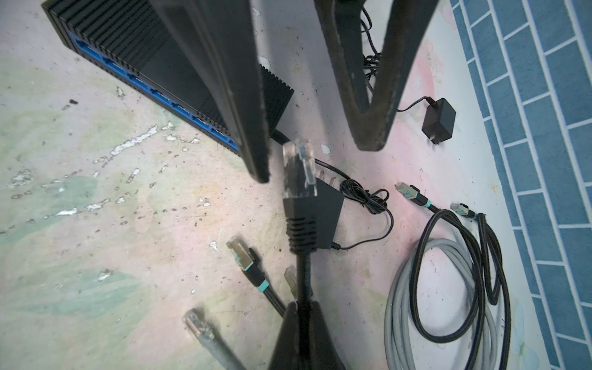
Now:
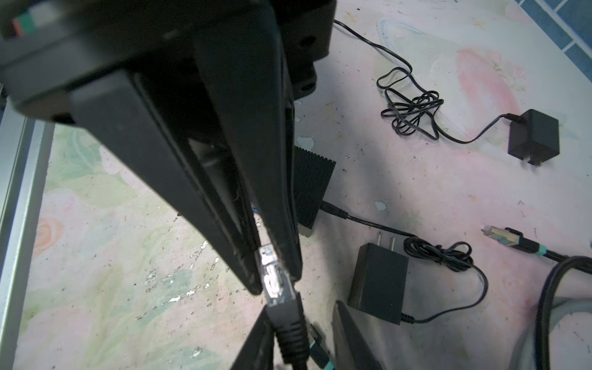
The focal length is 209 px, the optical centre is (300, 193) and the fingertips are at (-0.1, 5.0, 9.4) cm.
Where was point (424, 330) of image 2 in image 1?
[343, 257]
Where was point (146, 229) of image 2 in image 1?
[8, 110]
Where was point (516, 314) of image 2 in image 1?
[403, 248]
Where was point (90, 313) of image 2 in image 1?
out of view
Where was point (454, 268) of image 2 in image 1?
[372, 210]
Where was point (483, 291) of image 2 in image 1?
[389, 229]
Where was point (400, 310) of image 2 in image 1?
[332, 238]
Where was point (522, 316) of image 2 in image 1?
[406, 249]
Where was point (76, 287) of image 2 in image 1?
out of view
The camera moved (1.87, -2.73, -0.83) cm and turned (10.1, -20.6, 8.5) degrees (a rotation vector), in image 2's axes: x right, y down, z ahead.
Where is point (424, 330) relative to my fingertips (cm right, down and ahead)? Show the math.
Same point in image 1: (343, 257)
Lens distortion: small
Without the rotation = (343, 257) rotated by (-10.1, 20.6, -8.5) degrees = (455, 300)
Disparity in x = 455 − 424 = 31 px
Pixels from centre = 455 − 300 = 155 px
Depth = (focal length × move right − pixels from centre × move ahead) ÷ disparity = (209 × 1.87 − 155 × (-0.83)) ÷ 31 = (390.83 − (-128.65)) ÷ 31 = 519.48 ÷ 31 = 16.8 cm
Right of the camera ≈ 9.9 cm
Down from the camera ≈ 10.3 cm
Offset = (right, down, depth) − fingertips = (9.9, 10.3, 16.8) − (-0.1, 5.0, 9.4) = (10.0, 5.3, 7.4) cm
Between the fingers? no
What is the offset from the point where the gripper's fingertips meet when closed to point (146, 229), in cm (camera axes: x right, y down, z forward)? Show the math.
Same point in image 1: (8, 110)
Lens distortion: small, but non-square pixels can throw off triangulation
Estimated depth ≈ 18.5 cm
Right of the camera ≈ -13.7 cm
Down from the camera ≈ 3.0 cm
Offset = (right, down, depth) − fingertips = (-13.7, 3.0, 18.5) − (-0.1, 5.0, 9.4) = (-13.6, -2.0, 9.1) cm
Between the fingers? no
